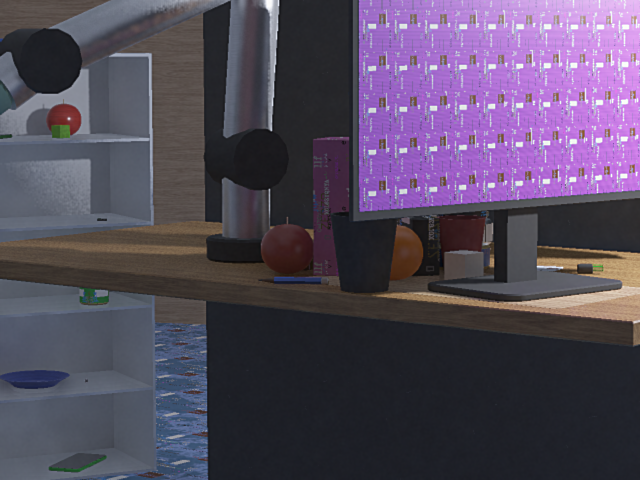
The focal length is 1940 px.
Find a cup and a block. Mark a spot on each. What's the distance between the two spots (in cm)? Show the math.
Cup: at (363, 252), depth ≈ 249.3 cm
Block: at (463, 264), depth ≈ 261.4 cm
Difference in the image plane ≈ 13.9 cm
Depth difference = 261.4 − 249.3 = 12.1 cm
Straight-line distance = √(difference in the image plane² + depth difference²) = √(13.9² + 12.1²) = 18.4 cm
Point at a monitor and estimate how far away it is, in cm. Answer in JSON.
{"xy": [494, 121], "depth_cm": 247.0}
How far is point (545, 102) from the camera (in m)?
2.53
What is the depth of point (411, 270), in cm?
261.6
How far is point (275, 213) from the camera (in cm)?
346.5
